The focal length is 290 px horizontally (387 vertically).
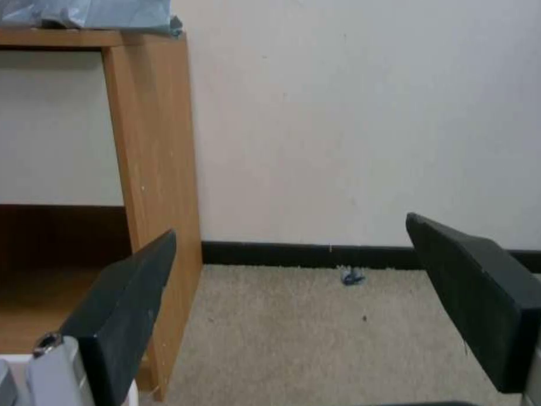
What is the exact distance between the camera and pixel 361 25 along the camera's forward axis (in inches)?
25.14

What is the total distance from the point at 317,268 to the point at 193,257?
1.174 ft

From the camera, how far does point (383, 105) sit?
699 mm

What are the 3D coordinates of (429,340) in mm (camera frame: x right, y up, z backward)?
(361, -234, -645)

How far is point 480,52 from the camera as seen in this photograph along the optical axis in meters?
0.66

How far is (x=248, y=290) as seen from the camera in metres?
0.75

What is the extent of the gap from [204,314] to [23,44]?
1.658 ft

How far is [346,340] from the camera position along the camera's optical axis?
64.0 centimetres

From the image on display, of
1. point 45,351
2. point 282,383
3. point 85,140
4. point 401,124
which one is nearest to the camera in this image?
point 45,351

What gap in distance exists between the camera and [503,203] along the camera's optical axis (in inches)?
31.05

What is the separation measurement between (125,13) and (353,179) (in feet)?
1.95

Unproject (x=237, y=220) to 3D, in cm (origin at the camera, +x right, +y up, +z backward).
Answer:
(-9.2, -3.6, -80.7)

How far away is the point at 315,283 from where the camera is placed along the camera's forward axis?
78.0 cm

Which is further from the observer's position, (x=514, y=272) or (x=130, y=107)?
(x=130, y=107)

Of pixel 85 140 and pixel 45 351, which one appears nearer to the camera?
pixel 45 351

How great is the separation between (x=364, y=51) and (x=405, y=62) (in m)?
0.10

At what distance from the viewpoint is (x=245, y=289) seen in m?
0.75

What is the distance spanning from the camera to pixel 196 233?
724mm

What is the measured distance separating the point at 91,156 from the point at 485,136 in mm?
865

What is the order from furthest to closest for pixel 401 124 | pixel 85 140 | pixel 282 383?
1. pixel 401 124
2. pixel 282 383
3. pixel 85 140

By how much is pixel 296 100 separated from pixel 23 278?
66.3 centimetres

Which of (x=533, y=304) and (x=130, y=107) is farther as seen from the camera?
(x=130, y=107)

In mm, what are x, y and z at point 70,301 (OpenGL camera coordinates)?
(-388, -143, -548)
